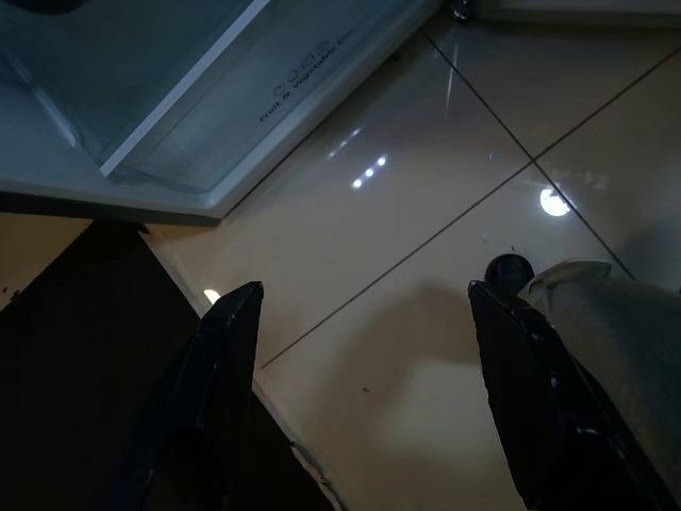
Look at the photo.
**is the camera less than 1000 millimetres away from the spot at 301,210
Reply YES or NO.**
YES

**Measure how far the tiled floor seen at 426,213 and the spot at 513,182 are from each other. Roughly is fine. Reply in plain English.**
The vector from the tiled floor seen at 426,213 to the spot at 513,182 has a length of 123 millimetres.

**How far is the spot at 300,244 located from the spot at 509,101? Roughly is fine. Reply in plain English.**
The segment joining the spot at 300,244 and the spot at 509,101 has a length of 349 millimetres.

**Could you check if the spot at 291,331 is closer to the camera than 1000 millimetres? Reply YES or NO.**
YES

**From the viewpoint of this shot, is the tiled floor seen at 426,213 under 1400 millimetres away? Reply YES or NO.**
YES

